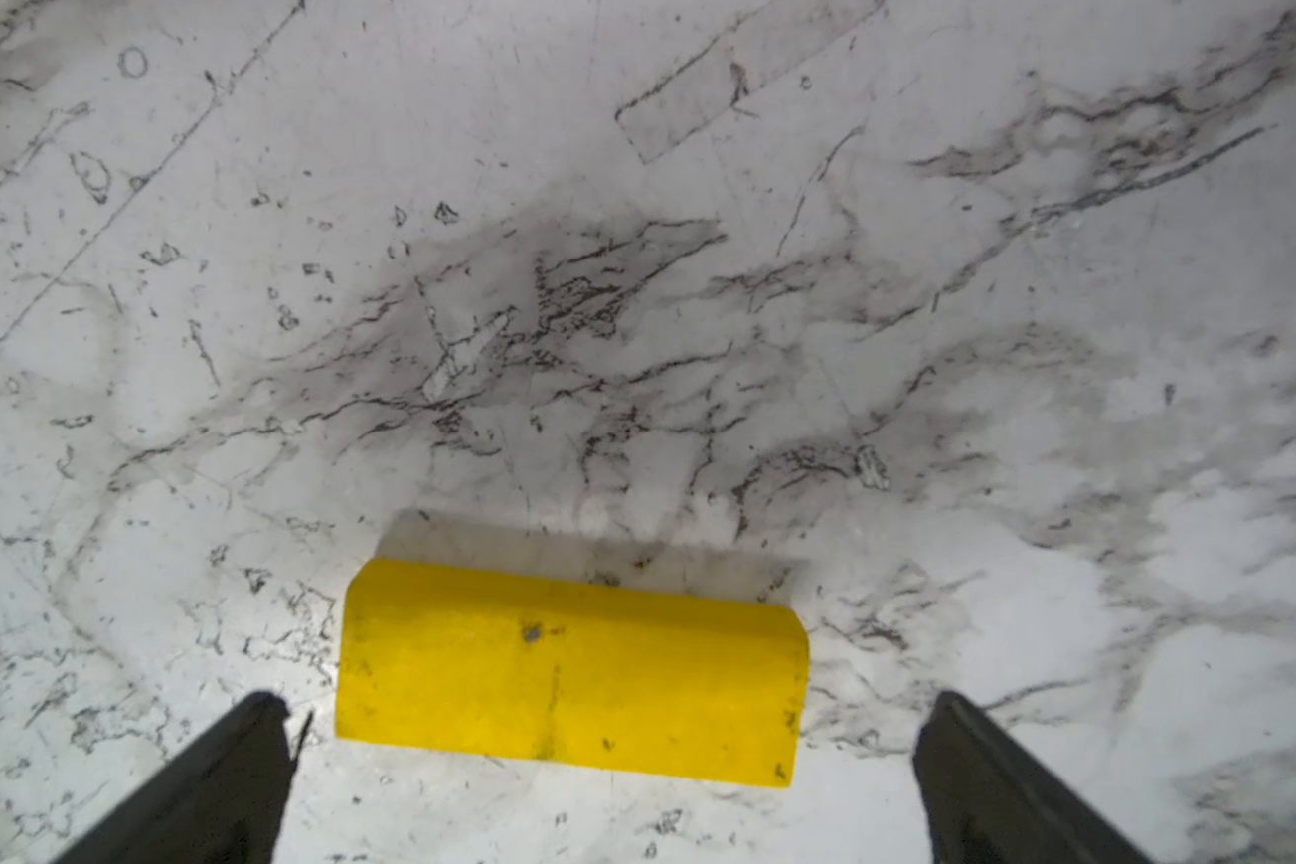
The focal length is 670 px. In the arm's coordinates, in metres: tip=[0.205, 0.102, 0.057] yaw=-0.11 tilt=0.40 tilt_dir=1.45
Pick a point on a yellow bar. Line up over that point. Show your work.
Yellow bar: at (505, 665)
Going straight down, the gripper lands at: (616, 630)
Error right in the picture ≈ -0.021 m
Error up in the picture ≈ -0.006 m
Picture right, in the arm's axes = (cos(yaw), sin(yaw)) = (cos(-0.11), sin(-0.11)) = (0.994, -0.110)
Picture up, in the arm's axes = (-sin(yaw), cos(yaw)) = (0.110, 0.994)
Move = error right × picture right + error up × picture up = -0.021 × (0.994, -0.110) + (-0.006) × (0.110, 0.994) = (-0.022, -0.004) m
New position = tip + move = (0.205, 0.102) + (-0.022, -0.004) = (0.183, 0.098) m
Distance to move = √((-0.022)² + (-0.004)²) = 0.022 m
Lined up to begin with (within 0.02 m)? 0.022 ≥ 0.02, so no
